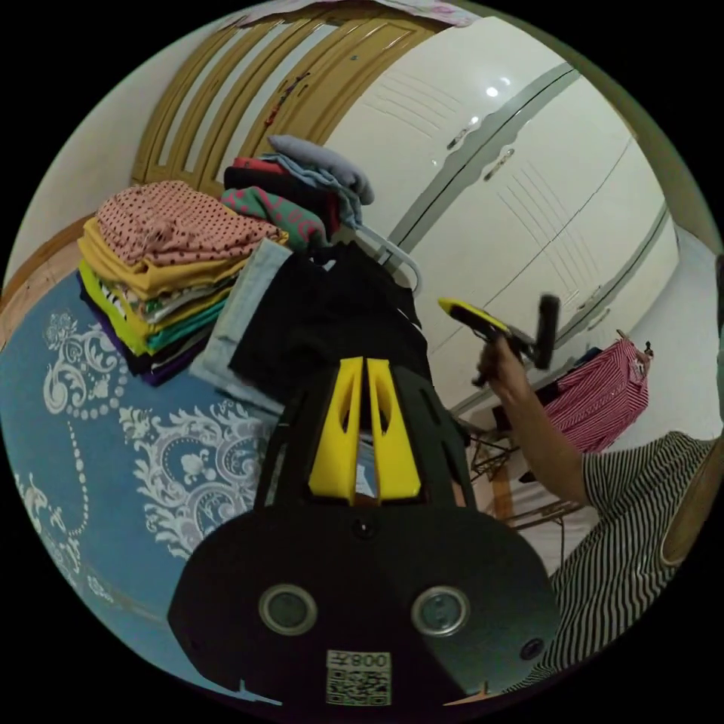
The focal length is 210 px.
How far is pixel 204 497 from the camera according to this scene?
9.80 inches

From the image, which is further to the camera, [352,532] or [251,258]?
[251,258]

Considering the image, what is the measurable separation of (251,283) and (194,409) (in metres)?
0.255

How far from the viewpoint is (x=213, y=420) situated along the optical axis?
33.1 centimetres

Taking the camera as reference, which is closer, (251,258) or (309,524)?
(309,524)

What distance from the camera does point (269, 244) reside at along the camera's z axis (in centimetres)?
28.5

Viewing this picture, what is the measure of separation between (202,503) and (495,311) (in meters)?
1.308

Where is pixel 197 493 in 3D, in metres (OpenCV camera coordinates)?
(-0.281, 0.208, 0.245)

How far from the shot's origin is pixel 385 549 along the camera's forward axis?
1.67 inches

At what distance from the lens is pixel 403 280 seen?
3.159 ft

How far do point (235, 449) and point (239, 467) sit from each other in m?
0.034

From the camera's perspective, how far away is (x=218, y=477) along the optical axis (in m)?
0.283

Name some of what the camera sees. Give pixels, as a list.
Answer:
- blue bed (98, 422)

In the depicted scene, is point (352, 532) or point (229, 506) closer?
point (352, 532)

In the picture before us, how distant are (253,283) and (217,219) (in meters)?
0.228

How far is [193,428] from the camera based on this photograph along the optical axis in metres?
0.296

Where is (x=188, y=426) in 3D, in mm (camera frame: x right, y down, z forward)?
(-320, 105, 292)

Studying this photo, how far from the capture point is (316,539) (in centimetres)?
4.4
